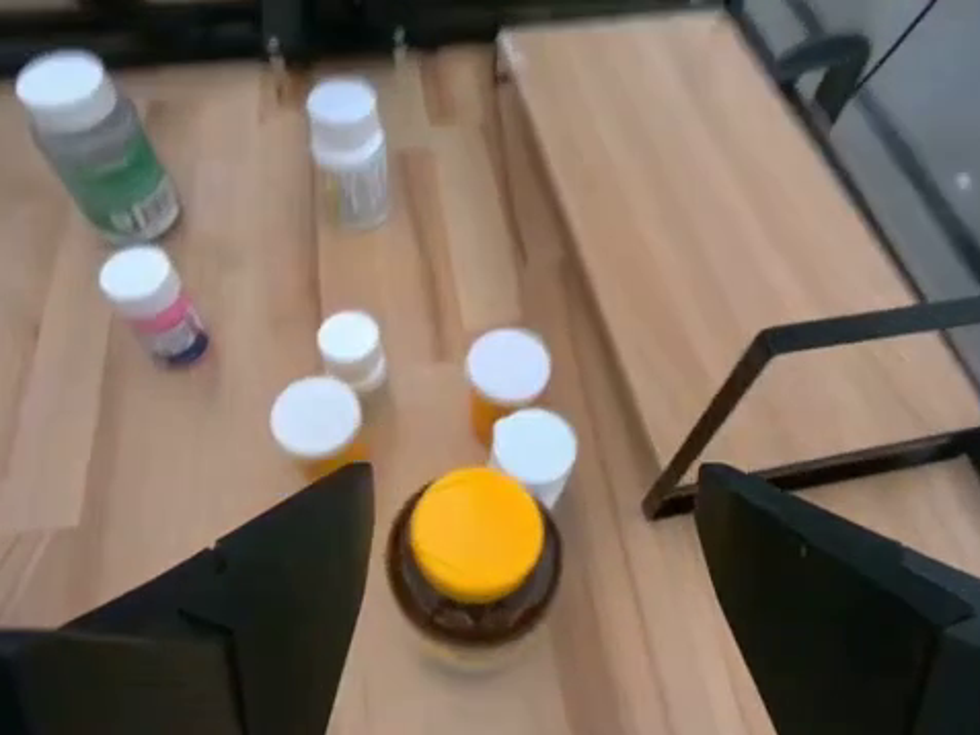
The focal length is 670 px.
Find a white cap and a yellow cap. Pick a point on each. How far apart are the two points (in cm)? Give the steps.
White cap: pixel (62, 85), depth ≈ 38.8 cm
Yellow cap: pixel (477, 522), depth ≈ 24.0 cm
Difference in the image plane ≈ 33.0 cm
Depth difference = 38.8 − 24.0 = 14.8 cm
Total distance = √(difference in the image plane² + depth difference²) = √(33.0² + 14.8²) = 36.2 cm
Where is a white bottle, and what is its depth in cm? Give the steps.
Position in the image: (350, 155)
Edge pixels: (341, 78), (357, 229)
Size in pixels = √((357 − 341)² + (229 − 78)²) = 152 px
True size ≈ 10.1 cm
Distance from the camera = focal length × true size ÷ size in pixels = 670 × 10.1 ÷ 152 = 44.5 cm
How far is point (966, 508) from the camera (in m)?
0.392
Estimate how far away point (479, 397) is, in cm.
36.1
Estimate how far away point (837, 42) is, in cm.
55.6
